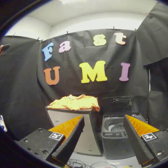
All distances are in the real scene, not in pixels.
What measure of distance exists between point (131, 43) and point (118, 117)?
3.799 ft

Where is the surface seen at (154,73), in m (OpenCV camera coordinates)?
(0.853, -0.165, 0.687)

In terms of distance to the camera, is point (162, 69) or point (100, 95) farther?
point (100, 95)

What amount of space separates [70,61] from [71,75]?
229mm

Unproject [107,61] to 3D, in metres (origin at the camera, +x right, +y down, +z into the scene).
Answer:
(0.311, -0.359, 0.996)

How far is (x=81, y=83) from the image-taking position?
112.9 cm

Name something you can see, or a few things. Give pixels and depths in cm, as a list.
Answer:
- shirt (75, 102): 60.6 cm
- washer (118, 141): 40.0 cm
- cabinet (68, 117): 51.9 cm

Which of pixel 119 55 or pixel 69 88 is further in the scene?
pixel 69 88

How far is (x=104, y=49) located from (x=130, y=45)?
0.405 m

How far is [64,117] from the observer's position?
53.1 cm

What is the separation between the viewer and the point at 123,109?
25.26 inches

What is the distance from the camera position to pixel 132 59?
90.3 cm

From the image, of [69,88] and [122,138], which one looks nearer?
[122,138]

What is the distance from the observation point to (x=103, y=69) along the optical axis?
1029 millimetres

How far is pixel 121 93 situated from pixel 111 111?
0.449 m

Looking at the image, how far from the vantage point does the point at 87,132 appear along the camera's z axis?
500mm

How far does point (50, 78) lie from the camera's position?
1247 mm

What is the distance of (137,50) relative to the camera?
84.6cm
